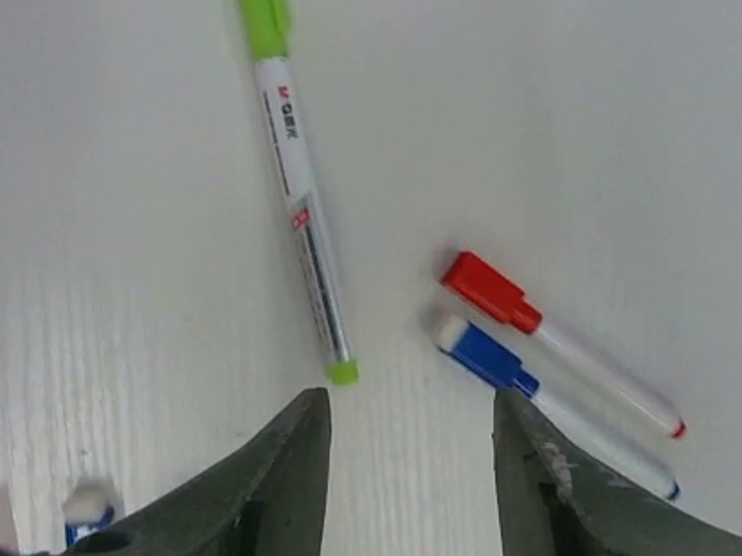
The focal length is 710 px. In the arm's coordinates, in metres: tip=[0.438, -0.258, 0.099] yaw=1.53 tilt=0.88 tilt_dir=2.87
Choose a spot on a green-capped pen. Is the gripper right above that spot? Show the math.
Green-capped pen: pixel (294, 153)
Where the gripper would land: (350, 367)
Offset right in the picture: about -0.017 m
Offset up in the picture: about 0.064 m
Picture right, in the arm's axes = (cos(yaw), sin(yaw)) = (cos(1.53), sin(1.53)) = (0.041, 0.999)
Picture up, in the arm's axes = (-sin(yaw), cos(yaw)) = (-0.999, 0.041)
Move = offset right * picture right + offset up * picture up = -0.017 * (0.041, 0.999) + 0.064 * (-0.999, 0.041) = (-0.065, -0.014) m
Target = tip + move = (0.438, -0.258) + (-0.065, -0.014) = (0.373, -0.272) m
Length of the move = sqrt((-0.065)^2 + (-0.014)^2) = 0.066 m
Lined up (within 0.02 m)? 0.066 >= 0.02, so no
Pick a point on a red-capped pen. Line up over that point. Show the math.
Red-capped pen: pixel (553, 342)
Where the gripper would land: (350, 367)
Offset right in the picture: about 0.069 m
Offset up in the picture: about 0.006 m
Picture right, in the arm's axes = (cos(yaw), sin(yaw)) = (cos(1.53), sin(1.53)) = (0.041, 0.999)
Picture up, in the arm's axes = (-sin(yaw), cos(yaw)) = (-0.999, 0.041)
Move = offset right * picture right + offset up * picture up = 0.069 * (0.041, 0.999) + 0.006 * (-0.999, 0.041) = (-0.003, 0.069) m
Target = tip + move = (0.438, -0.258) + (-0.003, 0.069) = (0.435, -0.189) m
Length of the move = sqrt((-0.003)^2 + 0.069^2) = 0.069 m
Lined up already (within 0.02 m)? 0.069 >= 0.02, so no
